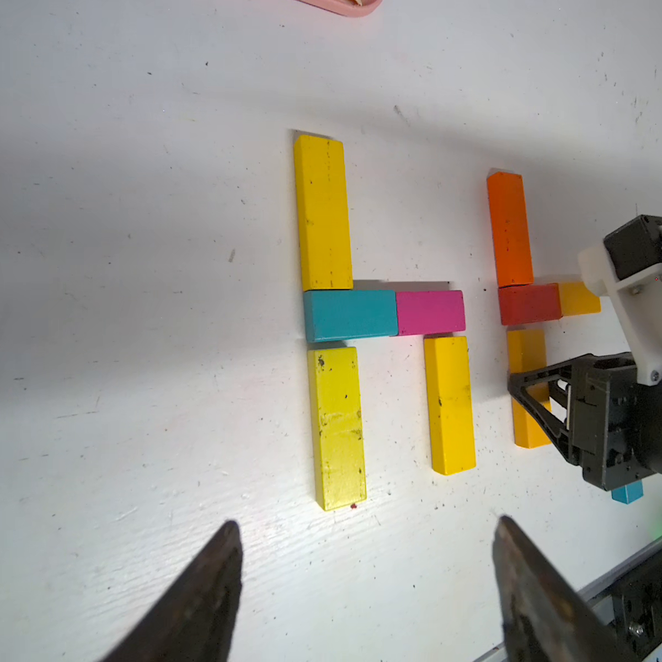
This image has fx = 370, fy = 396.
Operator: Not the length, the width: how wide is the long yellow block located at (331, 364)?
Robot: 0.03 m
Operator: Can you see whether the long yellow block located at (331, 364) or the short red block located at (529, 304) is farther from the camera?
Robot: The short red block
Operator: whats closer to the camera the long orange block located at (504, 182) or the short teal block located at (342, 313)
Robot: The short teal block
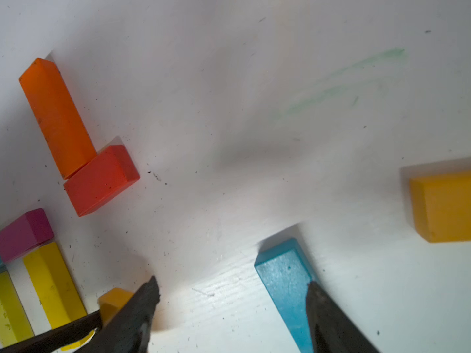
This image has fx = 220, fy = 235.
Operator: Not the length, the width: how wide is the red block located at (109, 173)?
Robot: 0.03 m
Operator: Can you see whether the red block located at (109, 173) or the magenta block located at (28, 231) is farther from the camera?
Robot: The magenta block
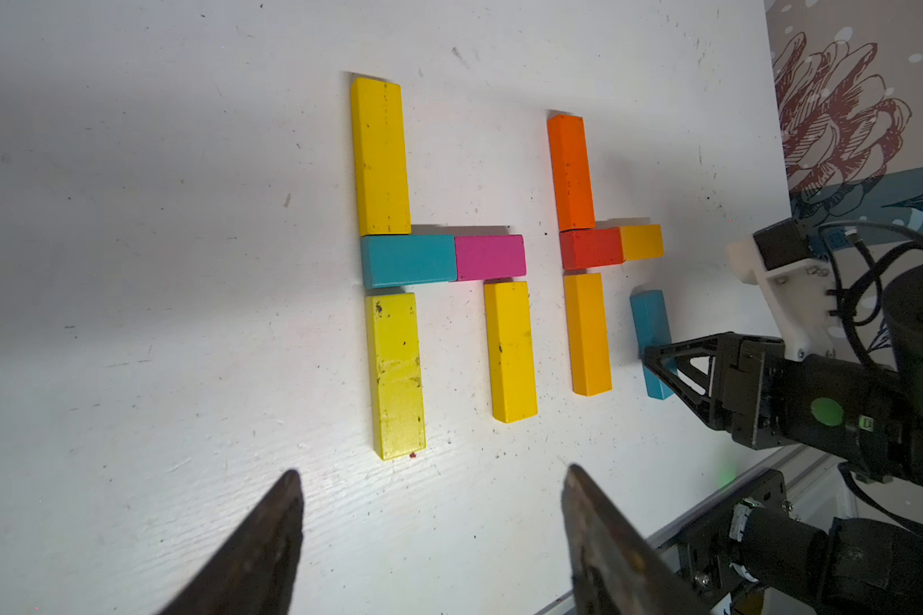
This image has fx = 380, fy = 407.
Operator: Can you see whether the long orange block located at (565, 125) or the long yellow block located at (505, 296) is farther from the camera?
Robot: The long orange block
